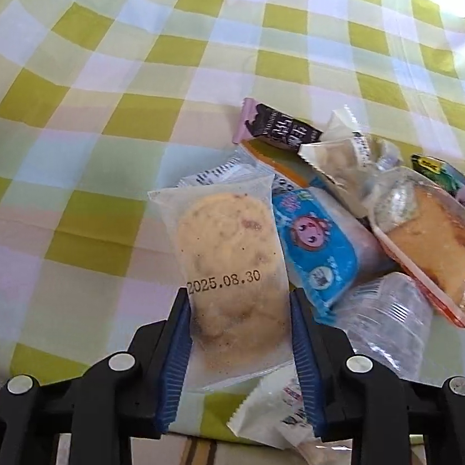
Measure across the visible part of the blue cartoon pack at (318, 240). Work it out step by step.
Real span ≈ 6.1 cm
Endpoints: (284, 194), (351, 284)
Apparent span = √((351 − 284)² + (284 − 194)²) = 112 px
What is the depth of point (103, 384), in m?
0.07
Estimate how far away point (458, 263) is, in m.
0.16
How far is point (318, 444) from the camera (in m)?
0.14
